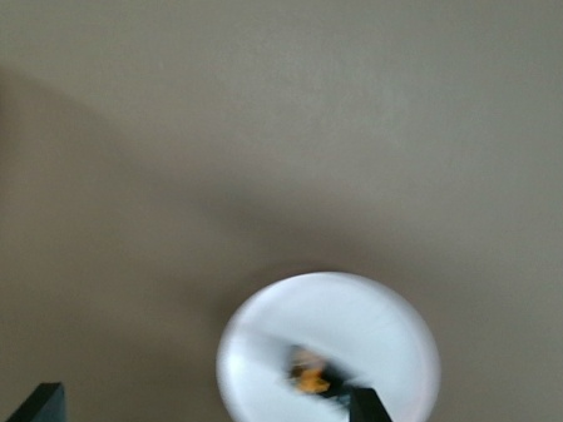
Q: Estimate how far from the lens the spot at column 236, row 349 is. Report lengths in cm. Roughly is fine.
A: Approximately 45 cm
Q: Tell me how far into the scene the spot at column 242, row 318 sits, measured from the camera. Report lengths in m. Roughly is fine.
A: Approximately 0.44 m
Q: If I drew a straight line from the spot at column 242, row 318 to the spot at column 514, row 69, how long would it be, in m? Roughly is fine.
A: Approximately 0.31 m
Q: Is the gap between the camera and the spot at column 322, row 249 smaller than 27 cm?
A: Nope
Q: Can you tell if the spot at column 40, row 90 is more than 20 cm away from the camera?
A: Yep
